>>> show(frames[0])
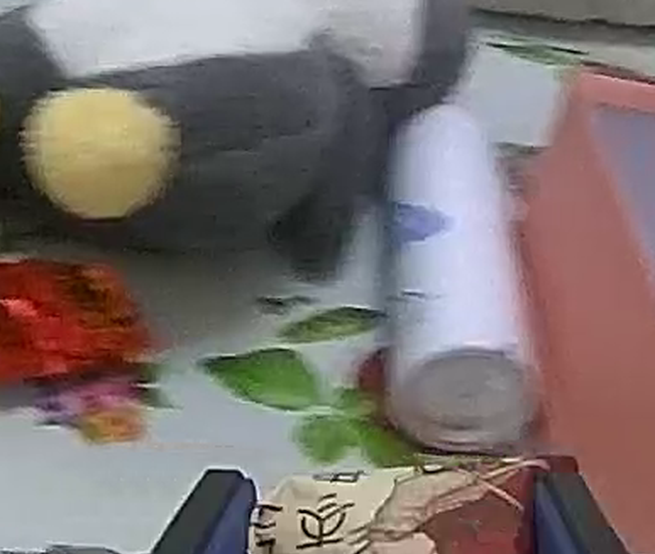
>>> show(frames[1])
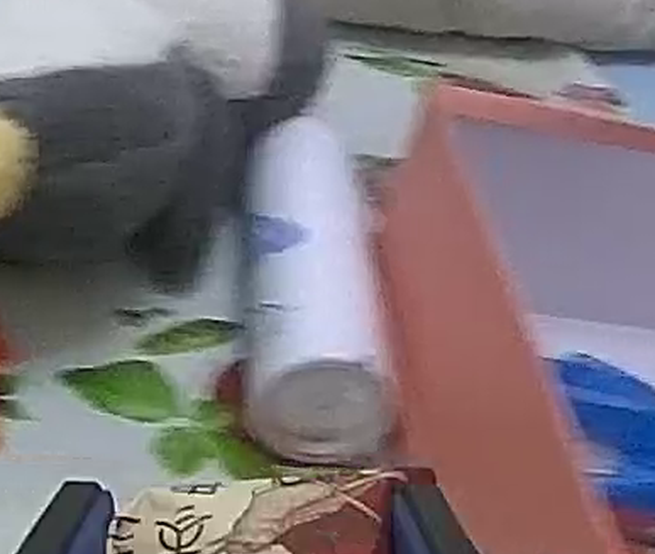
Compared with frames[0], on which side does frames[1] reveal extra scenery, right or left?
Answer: right
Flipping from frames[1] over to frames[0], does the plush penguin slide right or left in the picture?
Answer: right
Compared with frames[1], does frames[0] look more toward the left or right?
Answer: left
